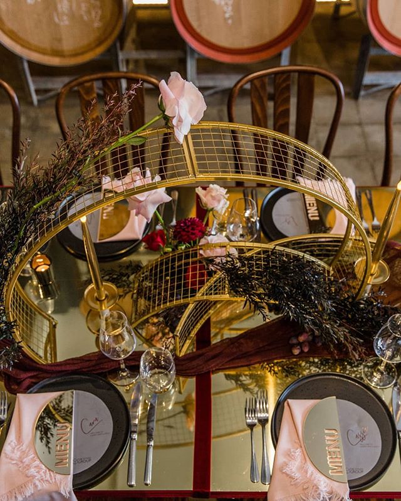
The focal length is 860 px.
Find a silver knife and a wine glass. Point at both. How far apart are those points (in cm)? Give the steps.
Silver knife: pixel (133, 433), depth ≈ 182.4 cm
Wine glass: pixel (117, 345), depth ≈ 189.6 cm
Gap across the image ≈ 18.5 cm
Depth gap = 189.6 - 182.4 = 7.2 cm
Total distance = √(gap across the image² + depth gap²) = √(18.5² + 7.2²) = 19.9 cm
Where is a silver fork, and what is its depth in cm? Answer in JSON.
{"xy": [263, 423], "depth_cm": 185.0}
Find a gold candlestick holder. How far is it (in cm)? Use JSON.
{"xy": [98, 287], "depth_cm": 199.1}
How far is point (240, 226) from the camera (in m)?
2.17
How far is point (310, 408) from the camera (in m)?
1.84
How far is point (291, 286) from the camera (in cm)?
185.3
